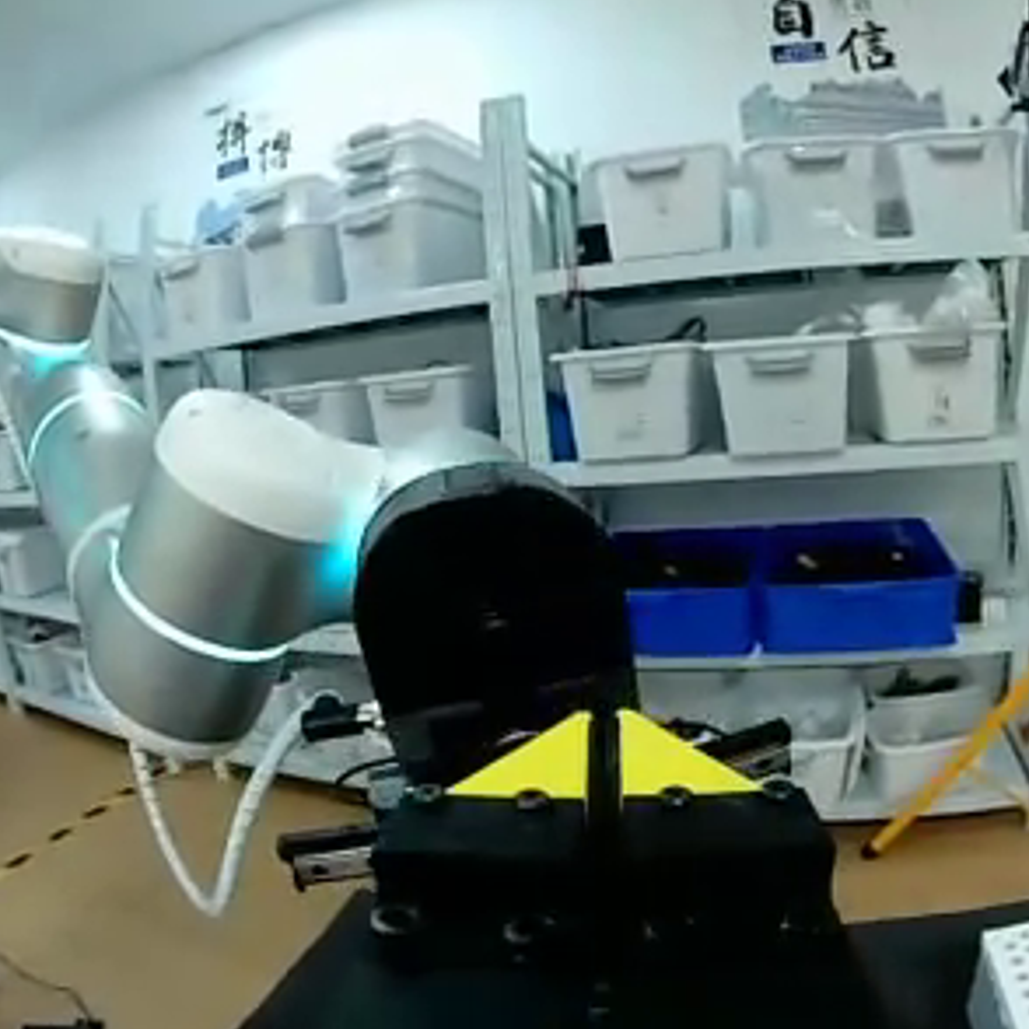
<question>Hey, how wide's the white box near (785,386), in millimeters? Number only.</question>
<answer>247</answer>
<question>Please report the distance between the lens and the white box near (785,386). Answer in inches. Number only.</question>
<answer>54.8</answer>
